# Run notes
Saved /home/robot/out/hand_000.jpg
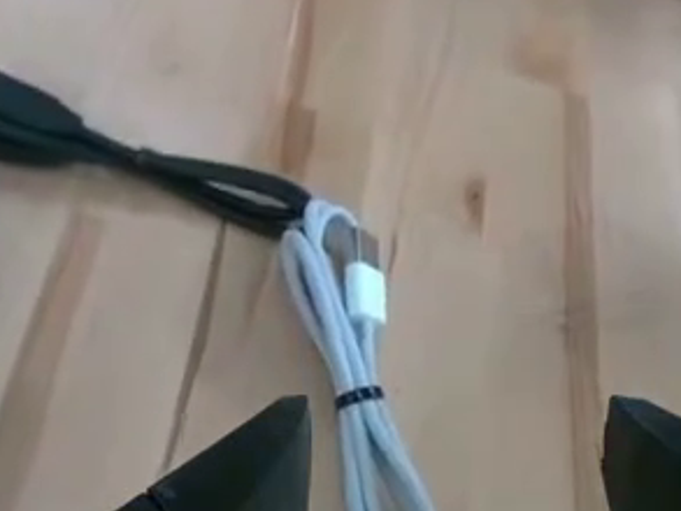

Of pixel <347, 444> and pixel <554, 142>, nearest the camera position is pixel <347, 444>.
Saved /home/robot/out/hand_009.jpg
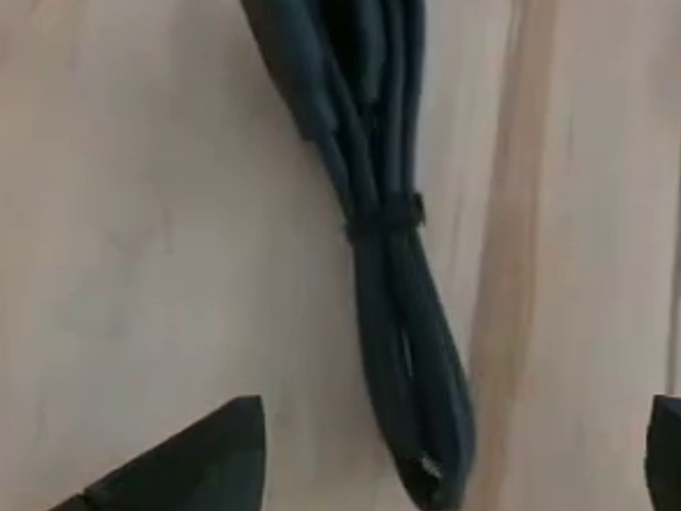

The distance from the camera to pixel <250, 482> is 94 millimeters.
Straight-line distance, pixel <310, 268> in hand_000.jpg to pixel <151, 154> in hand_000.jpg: 62 millimeters.
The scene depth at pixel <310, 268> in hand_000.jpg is 220 millimeters.
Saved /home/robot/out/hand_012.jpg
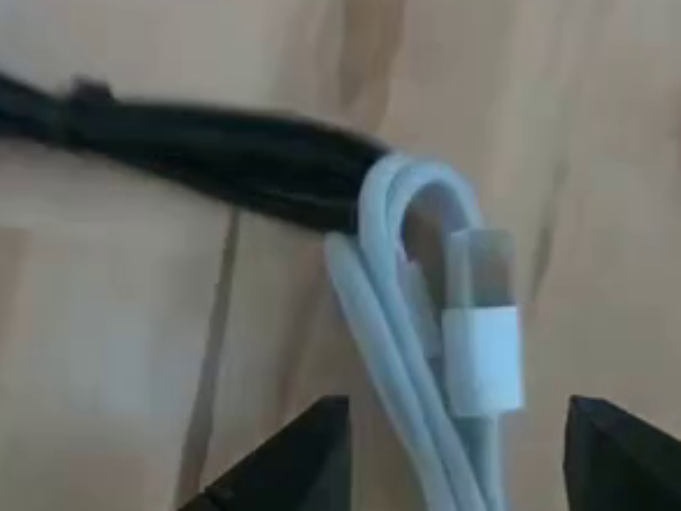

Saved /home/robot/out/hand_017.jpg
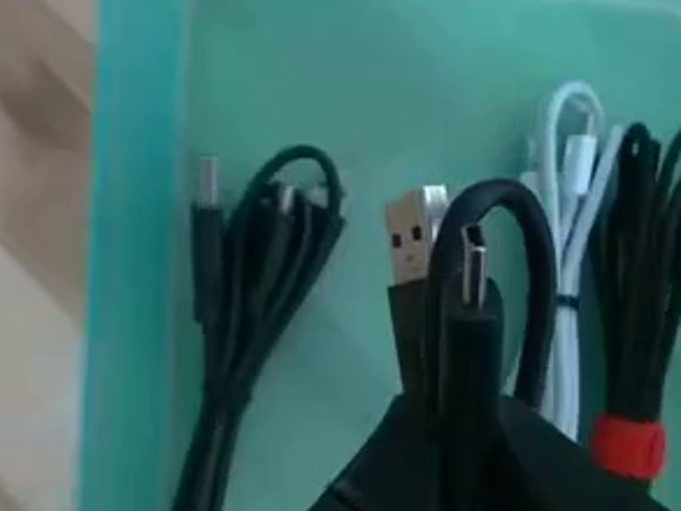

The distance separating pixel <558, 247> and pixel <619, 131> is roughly 39 millimeters.
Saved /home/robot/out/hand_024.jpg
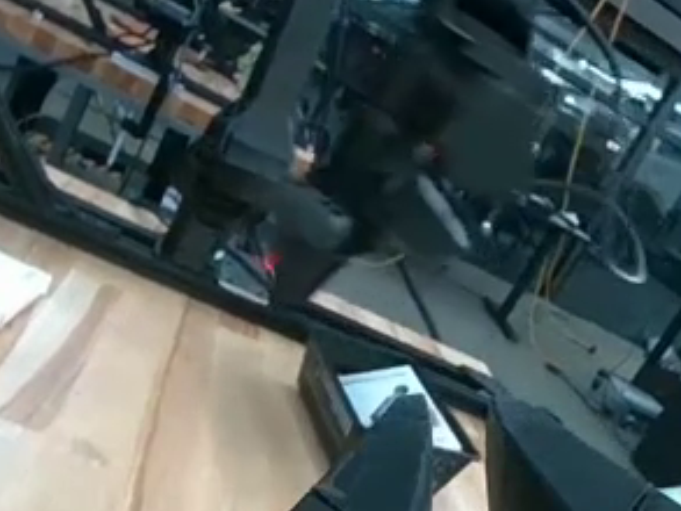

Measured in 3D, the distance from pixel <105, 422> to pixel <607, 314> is 4580 millimeters.
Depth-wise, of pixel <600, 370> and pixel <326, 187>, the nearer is pixel <326, 187>.
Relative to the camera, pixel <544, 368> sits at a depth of 3947 millimeters.
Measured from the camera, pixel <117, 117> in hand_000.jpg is 254 millimeters away.
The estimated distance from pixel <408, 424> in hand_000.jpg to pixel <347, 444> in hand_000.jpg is 22 millimeters.
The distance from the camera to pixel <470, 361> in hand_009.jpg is 153 millimeters.
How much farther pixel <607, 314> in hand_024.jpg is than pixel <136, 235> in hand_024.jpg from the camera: 3930 millimeters.
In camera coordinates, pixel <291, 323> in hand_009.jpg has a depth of 151 millimeters.
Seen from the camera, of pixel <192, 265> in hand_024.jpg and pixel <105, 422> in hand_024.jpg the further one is pixel <192, 265> in hand_024.jpg.
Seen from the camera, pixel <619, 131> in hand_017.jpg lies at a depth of 214 millimeters.
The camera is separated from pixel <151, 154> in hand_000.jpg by 239 millimeters.
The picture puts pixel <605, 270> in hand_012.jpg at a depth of 137 millimeters.
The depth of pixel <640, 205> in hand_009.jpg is 164 millimeters.
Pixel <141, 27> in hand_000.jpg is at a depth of 275 millimeters.
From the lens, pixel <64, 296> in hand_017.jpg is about 219 millimeters away.
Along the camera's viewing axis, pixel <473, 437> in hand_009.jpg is 138 millimeters out.
